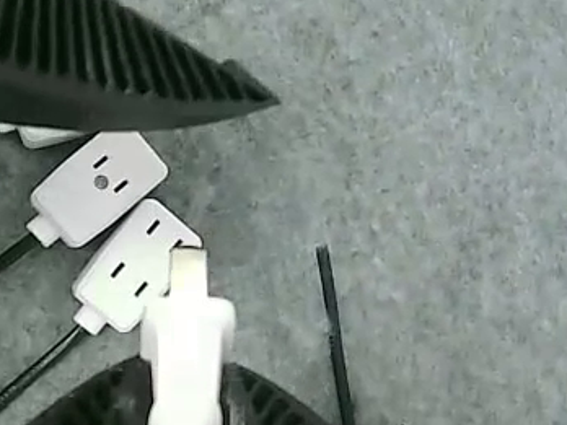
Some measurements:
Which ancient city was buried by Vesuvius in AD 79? Pompeii was buried when Vesuvius erupted.
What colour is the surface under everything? The surface is a mottled grey.
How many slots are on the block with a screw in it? There are two slots on that block.
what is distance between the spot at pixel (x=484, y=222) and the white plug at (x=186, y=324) 26.3 centimetres
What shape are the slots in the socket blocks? Thin, narrow rectangles
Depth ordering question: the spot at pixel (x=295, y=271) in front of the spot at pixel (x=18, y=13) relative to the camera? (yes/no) No.
